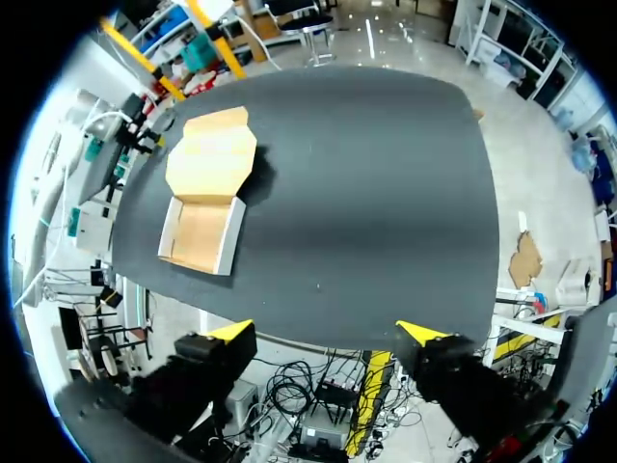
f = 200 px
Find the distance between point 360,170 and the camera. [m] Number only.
0.353
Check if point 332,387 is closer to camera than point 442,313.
Nope
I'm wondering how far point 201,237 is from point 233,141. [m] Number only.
0.211
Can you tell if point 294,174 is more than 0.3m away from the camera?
Yep
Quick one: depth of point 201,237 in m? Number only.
0.380
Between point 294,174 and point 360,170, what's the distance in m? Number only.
0.125
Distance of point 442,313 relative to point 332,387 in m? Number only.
0.875
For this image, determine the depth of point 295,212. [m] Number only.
0.359
